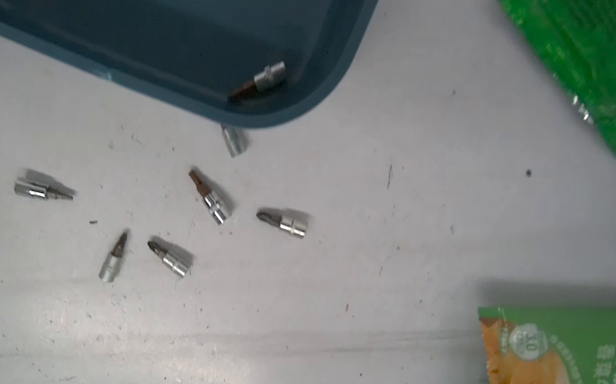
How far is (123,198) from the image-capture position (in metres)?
0.23

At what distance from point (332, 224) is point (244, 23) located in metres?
0.13

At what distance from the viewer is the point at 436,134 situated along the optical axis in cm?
26.4

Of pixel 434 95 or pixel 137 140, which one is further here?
pixel 434 95

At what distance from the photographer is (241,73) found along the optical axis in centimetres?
23.8

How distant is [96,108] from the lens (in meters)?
0.23

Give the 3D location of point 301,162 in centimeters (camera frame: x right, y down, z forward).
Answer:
(-0.7, -1.7, 25.1)

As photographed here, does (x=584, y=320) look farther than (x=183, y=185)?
Yes

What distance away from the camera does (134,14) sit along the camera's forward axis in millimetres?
225

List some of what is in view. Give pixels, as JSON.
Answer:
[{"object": "storage box", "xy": [361, 27]}]

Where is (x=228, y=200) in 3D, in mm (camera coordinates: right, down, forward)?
(-54, 5, 245)

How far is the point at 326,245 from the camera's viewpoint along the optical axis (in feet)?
0.84

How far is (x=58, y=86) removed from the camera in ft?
0.72

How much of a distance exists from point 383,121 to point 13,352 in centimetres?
29.7

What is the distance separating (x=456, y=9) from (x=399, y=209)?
0.12m

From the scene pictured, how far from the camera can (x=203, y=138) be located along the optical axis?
0.24 metres

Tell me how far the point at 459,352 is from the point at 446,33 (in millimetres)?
192

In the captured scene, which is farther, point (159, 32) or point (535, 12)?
point (535, 12)
